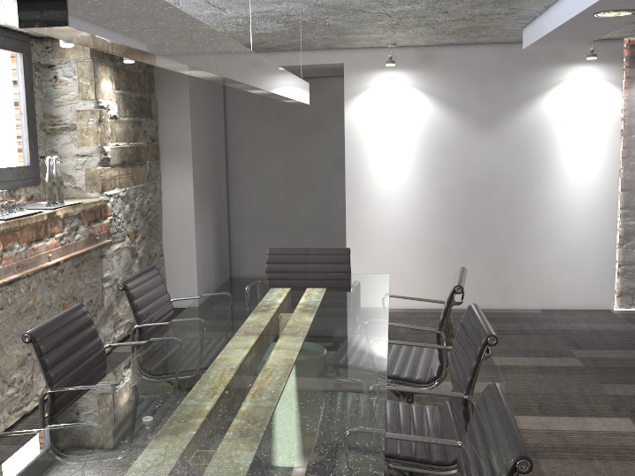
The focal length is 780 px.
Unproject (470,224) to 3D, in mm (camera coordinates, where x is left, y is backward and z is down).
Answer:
(-1256, -6460, -112)

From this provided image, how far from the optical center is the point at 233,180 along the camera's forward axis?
7.99m

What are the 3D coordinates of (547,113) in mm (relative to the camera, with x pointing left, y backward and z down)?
(-1822, -6289, -986)

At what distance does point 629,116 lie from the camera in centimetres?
603

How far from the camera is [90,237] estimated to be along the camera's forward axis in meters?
5.01

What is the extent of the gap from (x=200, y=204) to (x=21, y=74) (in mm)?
2221

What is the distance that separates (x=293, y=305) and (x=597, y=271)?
12.3ft

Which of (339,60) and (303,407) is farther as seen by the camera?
(339,60)

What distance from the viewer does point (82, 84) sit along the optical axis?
521 cm

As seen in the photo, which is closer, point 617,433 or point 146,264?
point 617,433

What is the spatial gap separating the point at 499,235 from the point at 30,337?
15.0 ft

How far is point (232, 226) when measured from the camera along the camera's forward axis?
8.05 metres

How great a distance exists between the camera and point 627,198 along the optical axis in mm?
6072

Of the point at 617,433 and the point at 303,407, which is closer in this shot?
the point at 303,407

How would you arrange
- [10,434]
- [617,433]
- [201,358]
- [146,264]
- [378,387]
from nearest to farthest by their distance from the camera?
[10,434] → [378,387] → [201,358] → [617,433] → [146,264]

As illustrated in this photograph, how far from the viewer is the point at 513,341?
18.2 feet

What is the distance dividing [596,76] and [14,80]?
4302mm

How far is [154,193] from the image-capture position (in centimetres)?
646

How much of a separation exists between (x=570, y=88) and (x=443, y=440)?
15.7 feet

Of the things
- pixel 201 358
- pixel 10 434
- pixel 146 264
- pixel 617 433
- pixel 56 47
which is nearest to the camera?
pixel 10 434

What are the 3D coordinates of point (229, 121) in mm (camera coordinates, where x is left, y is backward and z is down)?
(889, -7911, -1173)

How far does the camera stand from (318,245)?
799 cm

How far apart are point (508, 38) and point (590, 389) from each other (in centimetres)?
279
